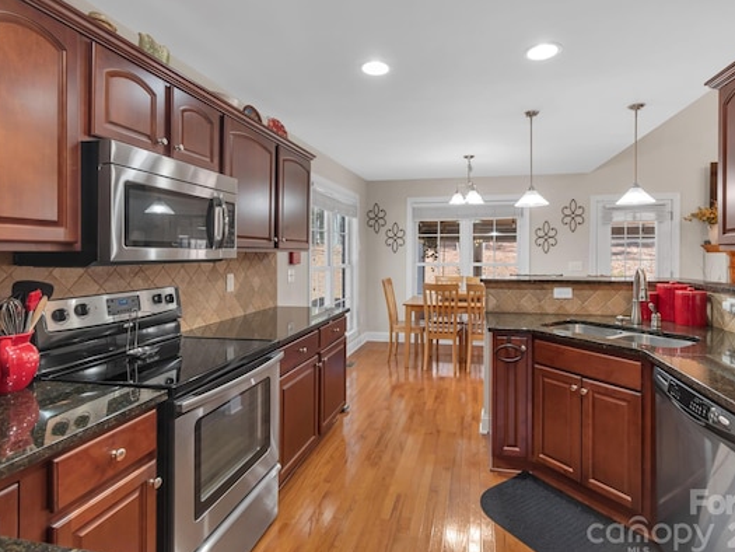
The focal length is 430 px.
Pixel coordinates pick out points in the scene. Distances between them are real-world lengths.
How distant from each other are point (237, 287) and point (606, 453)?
2.41 m

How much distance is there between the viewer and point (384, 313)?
260 inches

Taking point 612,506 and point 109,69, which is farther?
point 612,506

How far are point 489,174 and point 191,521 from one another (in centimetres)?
548

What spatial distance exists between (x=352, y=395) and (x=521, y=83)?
9.55 ft

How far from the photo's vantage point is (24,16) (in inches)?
51.6

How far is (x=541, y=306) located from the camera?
3038 mm

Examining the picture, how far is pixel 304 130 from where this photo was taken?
13.0 feet

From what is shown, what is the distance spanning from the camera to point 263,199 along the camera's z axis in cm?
275

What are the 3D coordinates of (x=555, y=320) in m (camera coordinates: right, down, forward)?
(1.24, 0.29, 2.80)

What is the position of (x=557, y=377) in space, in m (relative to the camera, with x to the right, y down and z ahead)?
(1.03, 0.55, 2.30)

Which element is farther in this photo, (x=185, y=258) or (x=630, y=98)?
(x=630, y=98)

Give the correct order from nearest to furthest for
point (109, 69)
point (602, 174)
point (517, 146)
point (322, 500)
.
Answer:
point (109, 69), point (322, 500), point (517, 146), point (602, 174)

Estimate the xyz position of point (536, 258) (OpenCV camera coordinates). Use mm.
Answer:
(2387, -248, 5983)

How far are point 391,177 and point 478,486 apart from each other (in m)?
4.62

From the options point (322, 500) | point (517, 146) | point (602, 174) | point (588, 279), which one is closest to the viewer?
point (322, 500)

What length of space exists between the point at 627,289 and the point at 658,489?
144cm

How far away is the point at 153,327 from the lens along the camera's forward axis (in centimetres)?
216

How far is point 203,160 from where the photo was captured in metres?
2.18

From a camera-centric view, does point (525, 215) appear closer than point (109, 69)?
No

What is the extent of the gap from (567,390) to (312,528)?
4.79ft

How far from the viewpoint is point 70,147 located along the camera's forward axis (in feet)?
4.84

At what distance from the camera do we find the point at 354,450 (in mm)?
2921
